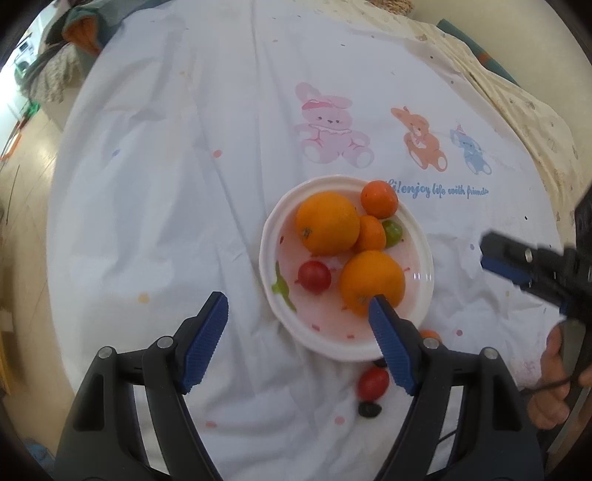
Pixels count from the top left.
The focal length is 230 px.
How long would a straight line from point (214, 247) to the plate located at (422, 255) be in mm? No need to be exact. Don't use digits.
two hundred thirty millimetres

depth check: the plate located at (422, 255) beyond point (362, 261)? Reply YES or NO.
YES

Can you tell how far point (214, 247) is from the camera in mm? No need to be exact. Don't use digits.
one hundred ninety-nine millimetres

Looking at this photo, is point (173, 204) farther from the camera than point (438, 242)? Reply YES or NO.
NO

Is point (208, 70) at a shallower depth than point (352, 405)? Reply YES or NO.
NO

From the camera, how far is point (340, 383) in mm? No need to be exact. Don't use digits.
one hundred ninety-two millimetres

